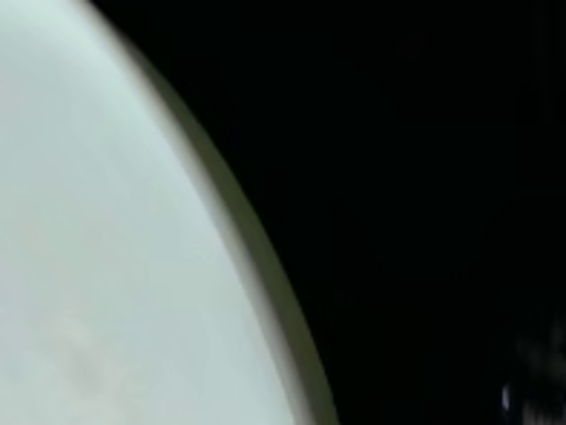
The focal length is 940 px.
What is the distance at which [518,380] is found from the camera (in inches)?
4.63

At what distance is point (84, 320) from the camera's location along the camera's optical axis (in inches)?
4.64

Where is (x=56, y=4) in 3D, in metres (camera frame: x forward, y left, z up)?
(0.116, 0.027, 0.025)

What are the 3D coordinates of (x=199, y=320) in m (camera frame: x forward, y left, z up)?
(0.112, 0.010, -0.013)

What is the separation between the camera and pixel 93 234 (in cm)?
11.6

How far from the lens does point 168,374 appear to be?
0.376 feet

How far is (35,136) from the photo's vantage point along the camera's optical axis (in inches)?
4.61

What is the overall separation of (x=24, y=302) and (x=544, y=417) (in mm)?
68

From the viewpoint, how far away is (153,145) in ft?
0.366

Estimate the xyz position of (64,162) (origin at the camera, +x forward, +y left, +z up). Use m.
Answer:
(0.116, 0.027, 0.006)

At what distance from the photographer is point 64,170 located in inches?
4.58

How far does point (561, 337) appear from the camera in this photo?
115 mm

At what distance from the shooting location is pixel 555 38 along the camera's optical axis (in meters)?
0.111

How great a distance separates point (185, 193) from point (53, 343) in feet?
0.091
